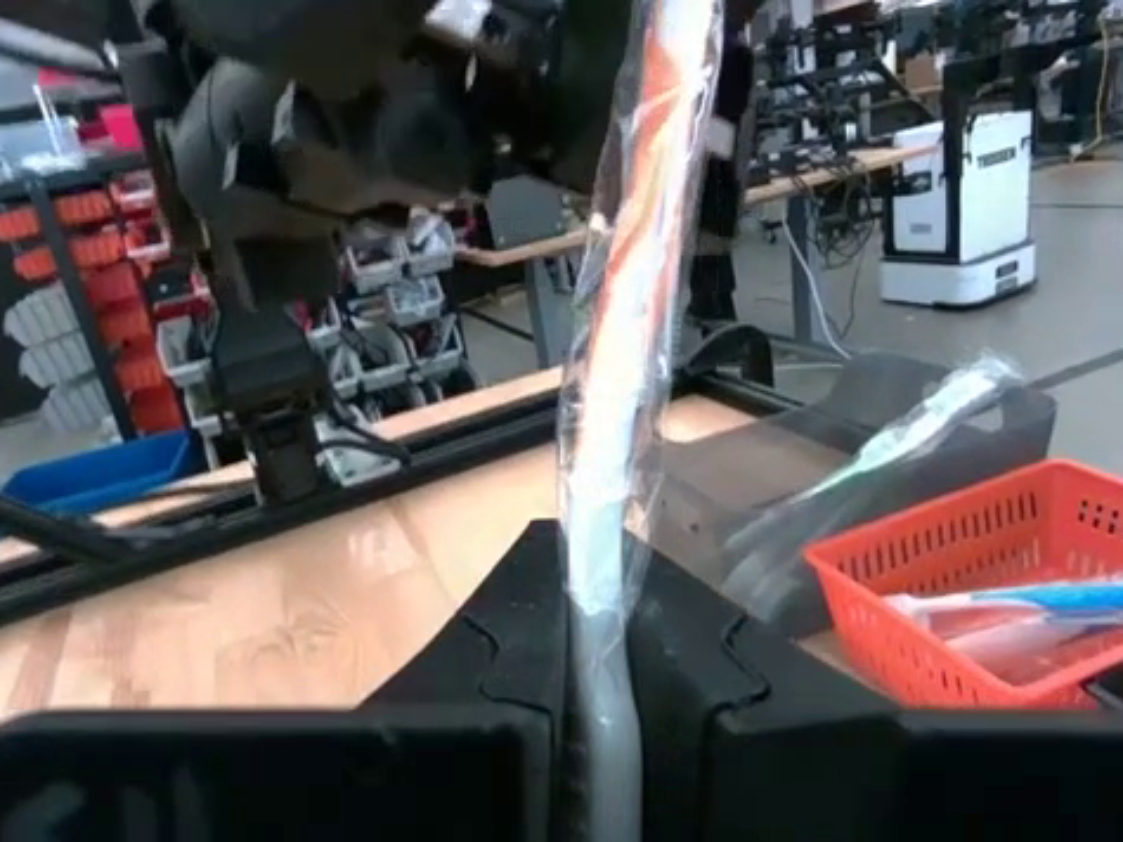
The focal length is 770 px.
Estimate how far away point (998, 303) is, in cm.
327.4
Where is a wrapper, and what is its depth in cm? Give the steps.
Position in the image: (615, 391)
Endpoints: (562, 405), (658, 415)
Apparent span = sqrt((658 - 562)^2 + (415 - 405)^2) = 97 px
True span ≈ 1.1 cm
Distance from the camera = focal length * true span / apparent span = 770 * 1.1 / 97 = 8.7 cm
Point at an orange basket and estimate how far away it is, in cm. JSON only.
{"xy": [1050, 523], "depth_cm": 37.6}
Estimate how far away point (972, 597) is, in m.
0.309
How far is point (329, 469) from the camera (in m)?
0.618
